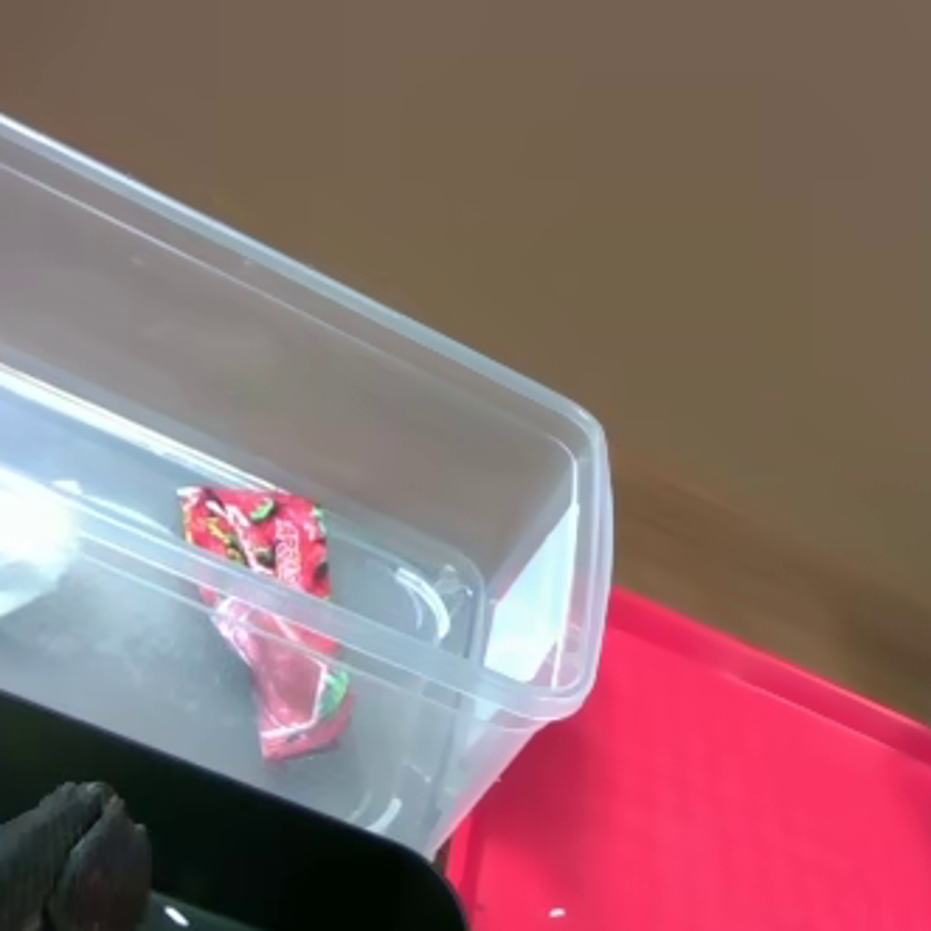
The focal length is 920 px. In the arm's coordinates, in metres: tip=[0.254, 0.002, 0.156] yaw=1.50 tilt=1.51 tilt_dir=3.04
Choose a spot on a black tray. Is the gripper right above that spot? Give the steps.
Black tray: at (327, 929)
Spot straight below the gripper: below the image
Offset right in the image: about 0.008 m
Offset up in the image: about 0.091 m
Image right, in the arm's axes = (cos(yaw), sin(yaw)) = (cos(1.50), sin(1.50)) = (0.071, 0.997)
Image up, in the arm's axes = (-sin(yaw), cos(yaw)) = (-0.997, 0.071)
Move = offset right * image right + offset up * image up = 0.008 * (0.071, 0.997) + 0.091 * (-0.997, 0.071) = (-0.090, 0.014) m
New position = tip + move = (0.254, 0.002) + (-0.090, 0.014) = (0.164, 0.016) m
Distance to move = sqrt((-0.090)^2 + 0.014^2) = 0.091 m
Lined up (within 0.02 m)? 0.091 >= 0.02, so no
